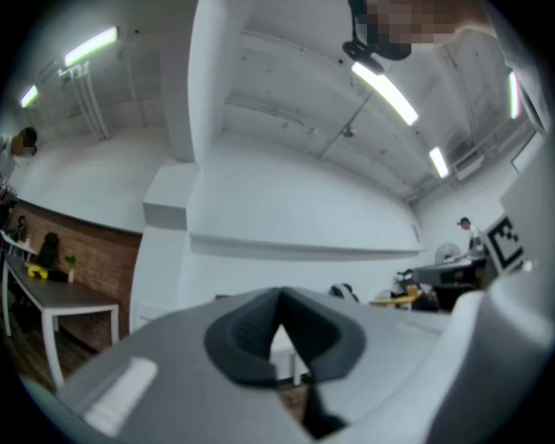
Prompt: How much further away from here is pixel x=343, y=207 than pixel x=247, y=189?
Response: about 42 centimetres

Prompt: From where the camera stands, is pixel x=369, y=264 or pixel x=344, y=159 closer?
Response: pixel x=369, y=264

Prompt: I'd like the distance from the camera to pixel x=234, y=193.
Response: about 132 centimetres

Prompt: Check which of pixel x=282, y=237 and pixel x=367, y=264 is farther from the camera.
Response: pixel x=367, y=264

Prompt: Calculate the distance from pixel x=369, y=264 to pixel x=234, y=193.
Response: about 212 centimetres

